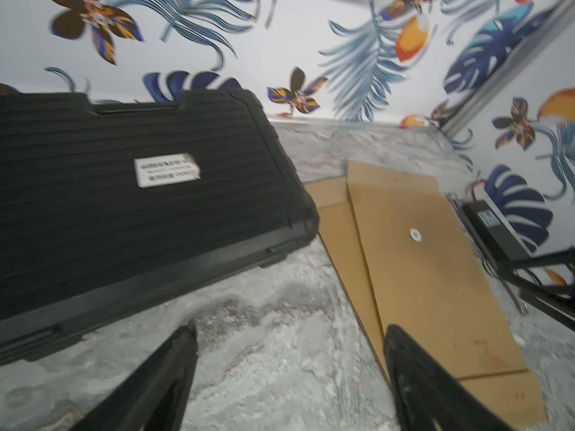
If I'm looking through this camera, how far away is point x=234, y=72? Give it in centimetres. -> 42.5 cm.
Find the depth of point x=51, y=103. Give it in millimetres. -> 281 mm.
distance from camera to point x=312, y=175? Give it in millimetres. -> 456 mm.
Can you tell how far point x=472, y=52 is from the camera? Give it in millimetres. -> 529 mm.
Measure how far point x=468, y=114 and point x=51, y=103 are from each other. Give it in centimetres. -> 89.7 cm.
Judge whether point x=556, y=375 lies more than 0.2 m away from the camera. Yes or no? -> Yes.
